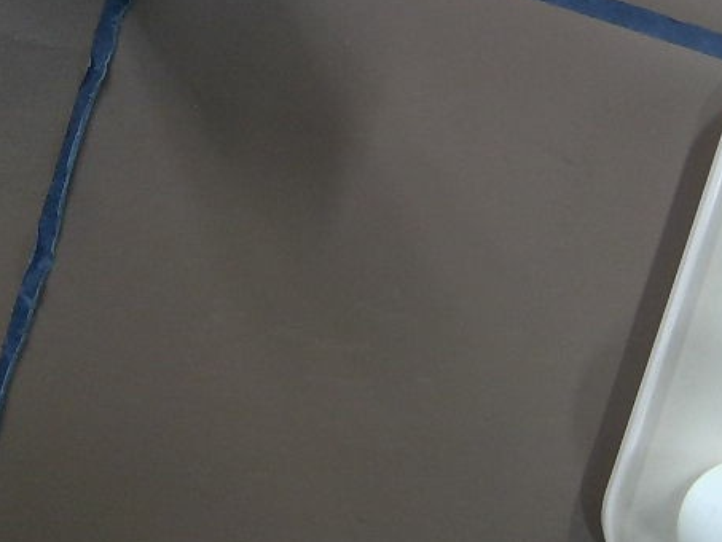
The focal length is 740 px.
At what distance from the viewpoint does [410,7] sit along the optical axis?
294 mm

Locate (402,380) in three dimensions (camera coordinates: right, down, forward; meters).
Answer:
(0.017, 0.044, 0.301)

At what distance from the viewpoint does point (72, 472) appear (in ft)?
0.980

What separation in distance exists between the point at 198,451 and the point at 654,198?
21.1 centimetres

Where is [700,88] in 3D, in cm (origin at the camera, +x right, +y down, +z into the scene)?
(13.9, -7.5, 29.8)

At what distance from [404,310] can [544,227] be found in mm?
66

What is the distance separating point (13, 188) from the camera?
29.4 cm

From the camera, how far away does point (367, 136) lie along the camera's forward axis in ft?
0.971

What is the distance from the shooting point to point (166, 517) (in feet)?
0.986

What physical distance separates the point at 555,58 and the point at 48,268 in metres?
0.219

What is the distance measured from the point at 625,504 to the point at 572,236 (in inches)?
4.40

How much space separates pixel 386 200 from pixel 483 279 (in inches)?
2.01

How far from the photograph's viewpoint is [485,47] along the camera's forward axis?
0.968ft

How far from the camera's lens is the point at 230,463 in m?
0.300

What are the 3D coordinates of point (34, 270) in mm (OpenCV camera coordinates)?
(-128, 0, 295)

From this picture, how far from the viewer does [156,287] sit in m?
0.297

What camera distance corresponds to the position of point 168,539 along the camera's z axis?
30.1 cm
